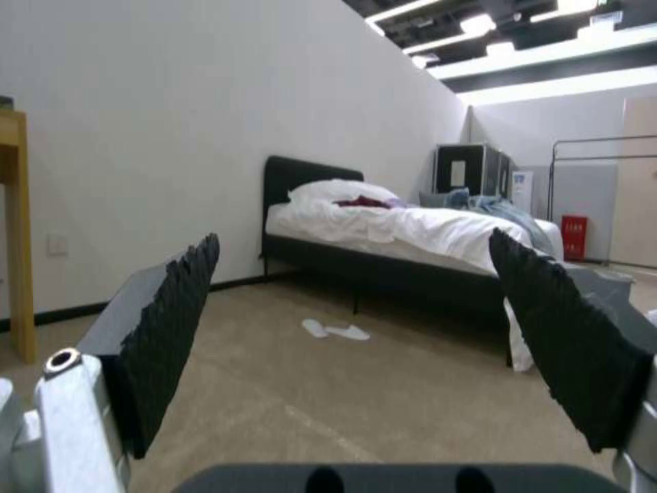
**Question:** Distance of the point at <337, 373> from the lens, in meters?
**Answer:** 1.50m.

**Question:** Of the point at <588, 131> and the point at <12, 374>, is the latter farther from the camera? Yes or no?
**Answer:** No.

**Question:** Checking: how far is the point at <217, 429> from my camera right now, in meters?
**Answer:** 1.10m.

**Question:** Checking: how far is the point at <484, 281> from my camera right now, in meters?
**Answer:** 1.73m.

